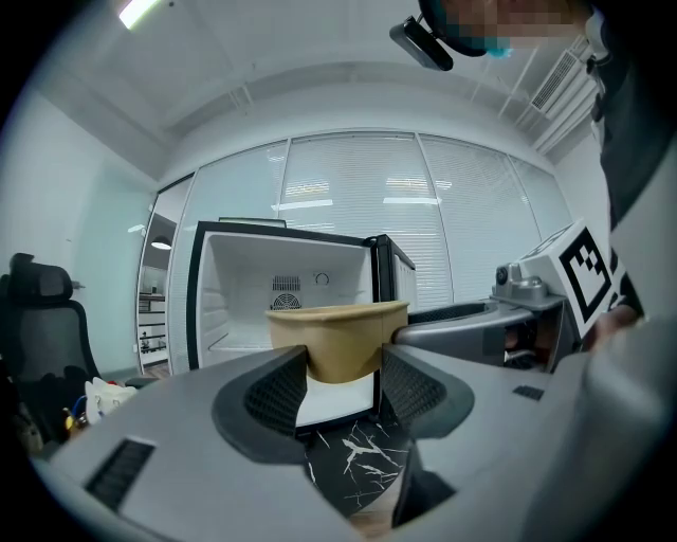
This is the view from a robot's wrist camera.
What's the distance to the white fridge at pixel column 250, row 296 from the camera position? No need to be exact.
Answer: 18 inches.
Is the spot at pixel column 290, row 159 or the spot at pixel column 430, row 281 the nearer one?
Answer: The spot at pixel column 430, row 281.
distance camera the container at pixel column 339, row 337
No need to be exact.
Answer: 4 inches.
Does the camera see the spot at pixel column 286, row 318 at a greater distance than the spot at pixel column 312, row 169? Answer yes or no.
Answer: No.
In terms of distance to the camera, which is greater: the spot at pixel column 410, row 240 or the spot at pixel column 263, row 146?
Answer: The spot at pixel column 263, row 146.
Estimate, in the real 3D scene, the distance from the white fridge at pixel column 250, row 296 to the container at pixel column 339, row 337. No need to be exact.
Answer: 18 inches.
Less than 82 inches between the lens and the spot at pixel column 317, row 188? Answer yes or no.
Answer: Yes.
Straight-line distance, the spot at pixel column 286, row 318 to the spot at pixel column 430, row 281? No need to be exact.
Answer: 37 inches.
